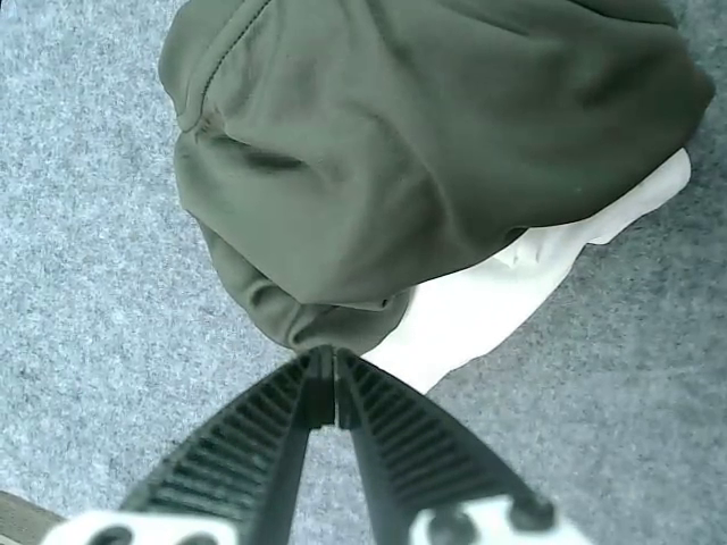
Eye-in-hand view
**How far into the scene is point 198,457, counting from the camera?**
9.0 centimeters

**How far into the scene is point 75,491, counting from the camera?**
31.4 centimeters

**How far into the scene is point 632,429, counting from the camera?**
23.7 centimeters

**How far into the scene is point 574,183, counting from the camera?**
18.2 centimeters

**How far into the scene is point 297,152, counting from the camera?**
18.2 centimeters

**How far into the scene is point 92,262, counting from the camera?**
29.6 centimeters

